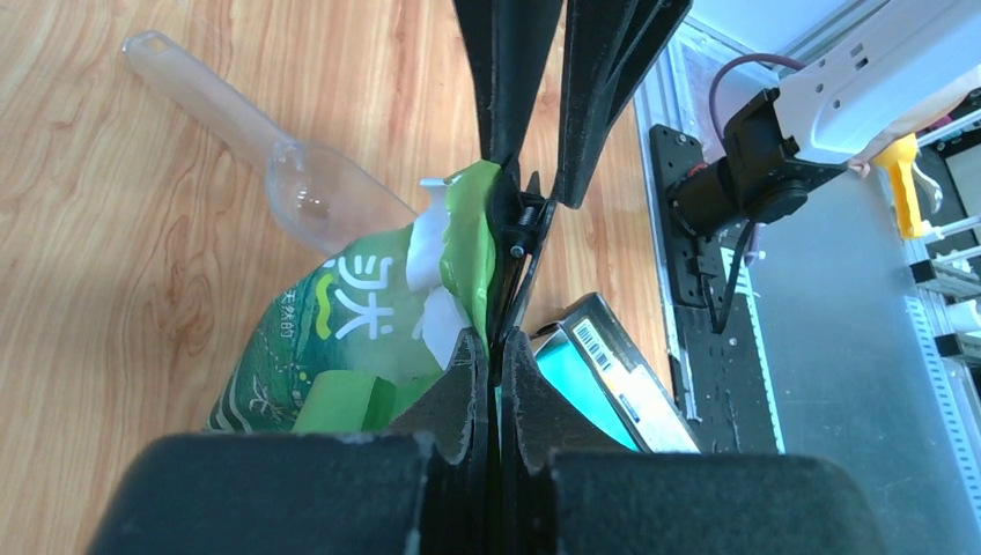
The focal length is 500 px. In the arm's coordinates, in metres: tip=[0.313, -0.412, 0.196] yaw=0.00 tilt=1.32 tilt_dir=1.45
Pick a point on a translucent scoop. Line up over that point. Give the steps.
Translucent scoop: at (336, 207)
Going straight down, the gripper lands at: (368, 418)
Offset right in the picture ≈ -0.038 m
Offset up in the picture ≈ 0.129 m
Picture right, in the arm's axes = (cos(yaw), sin(yaw)) = (cos(0.00), sin(0.00)) = (1.000, 0.000)
Picture up, in the arm's axes = (-sin(yaw), cos(yaw)) = (0.000, 1.000)
Move = offset right * picture right + offset up * picture up = -0.038 * (1.000, 0.000) + 0.129 * (0.000, 1.000) = (-0.038, 0.129) m
Goal = tip + move = (0.313, -0.412) + (-0.038, 0.129) = (0.275, -0.283) m
Length of the move = sqrt((-0.038)^2 + 0.129^2) = 0.134 m
Lined up already (within 0.02 m)? 0.134 >= 0.02, so no
